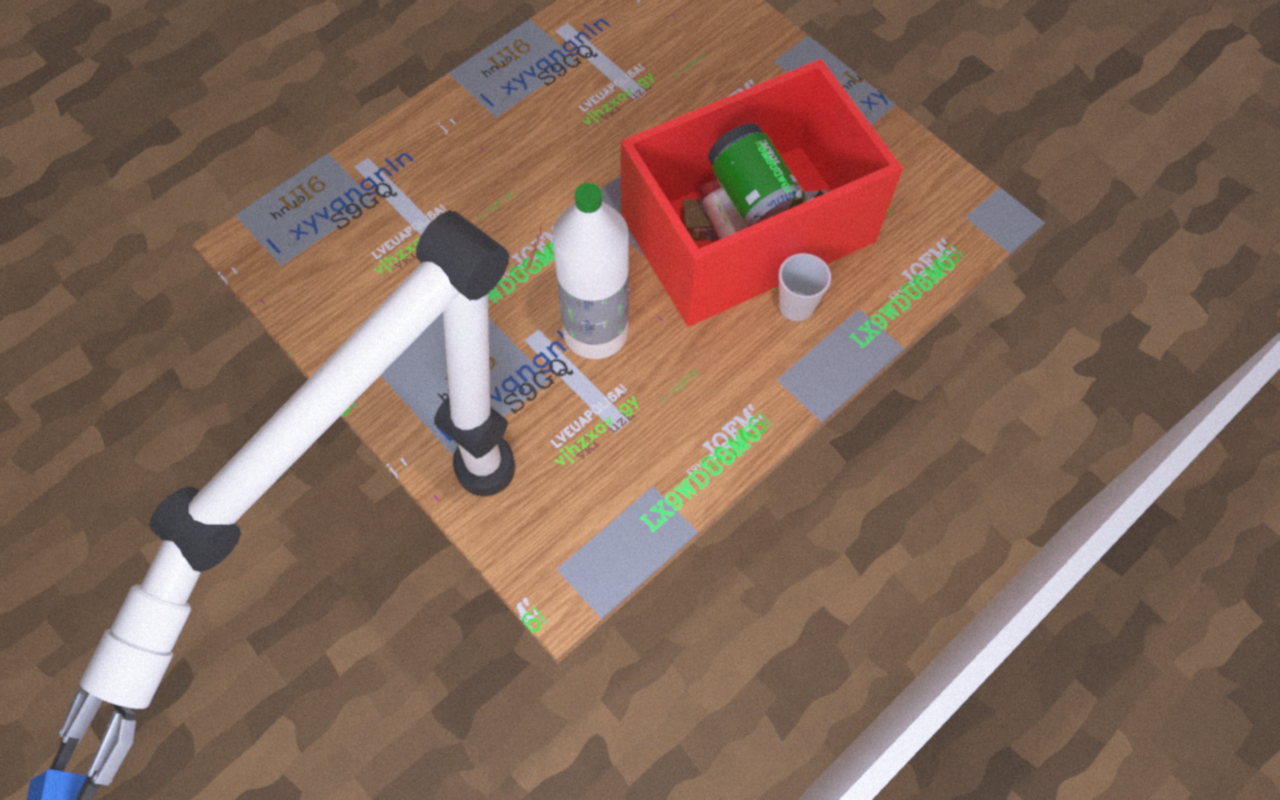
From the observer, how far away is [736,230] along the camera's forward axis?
1.476 meters

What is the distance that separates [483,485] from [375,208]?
46.8 cm

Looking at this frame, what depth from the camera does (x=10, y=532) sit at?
1997mm

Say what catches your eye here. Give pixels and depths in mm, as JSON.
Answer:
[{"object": "bottle", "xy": [592, 274], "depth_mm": 1277}]

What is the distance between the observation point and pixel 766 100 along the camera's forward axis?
1473 millimetres

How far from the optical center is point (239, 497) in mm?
1055

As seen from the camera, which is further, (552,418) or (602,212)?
(552,418)

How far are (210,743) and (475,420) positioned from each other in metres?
0.988

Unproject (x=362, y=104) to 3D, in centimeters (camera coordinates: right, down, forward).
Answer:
(-60.5, -64.4, 241.2)

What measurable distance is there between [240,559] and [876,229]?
1251 millimetres

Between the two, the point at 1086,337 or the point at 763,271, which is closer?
the point at 763,271

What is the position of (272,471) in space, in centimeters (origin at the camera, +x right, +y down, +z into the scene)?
(-34.9, 6.8, 105.1)

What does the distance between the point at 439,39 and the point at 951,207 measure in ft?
4.550

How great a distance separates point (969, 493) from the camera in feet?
6.714

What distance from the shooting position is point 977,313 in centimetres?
220.7

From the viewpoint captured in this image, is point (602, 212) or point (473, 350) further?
point (602, 212)

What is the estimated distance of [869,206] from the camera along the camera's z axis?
4.743 ft

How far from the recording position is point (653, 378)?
4.791ft
